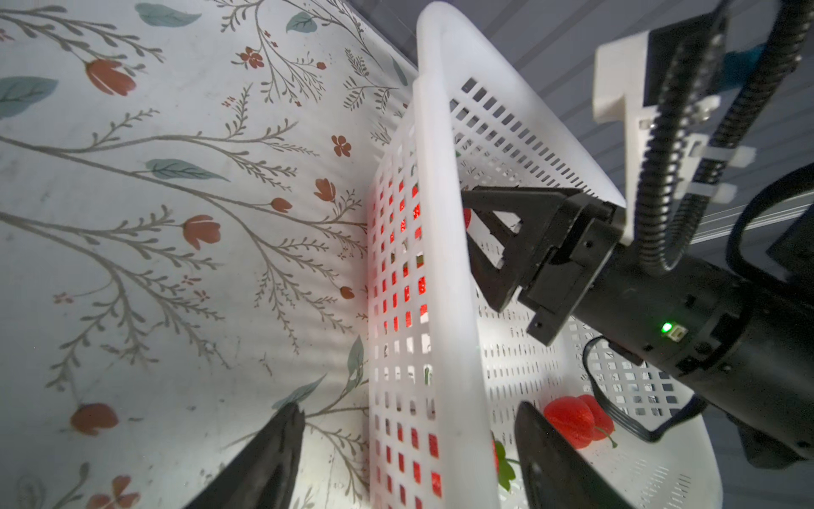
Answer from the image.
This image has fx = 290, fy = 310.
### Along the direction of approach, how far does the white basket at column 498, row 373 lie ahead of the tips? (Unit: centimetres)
11.5

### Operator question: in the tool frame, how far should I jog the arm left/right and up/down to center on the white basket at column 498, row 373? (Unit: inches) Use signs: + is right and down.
+3.1, +4.3

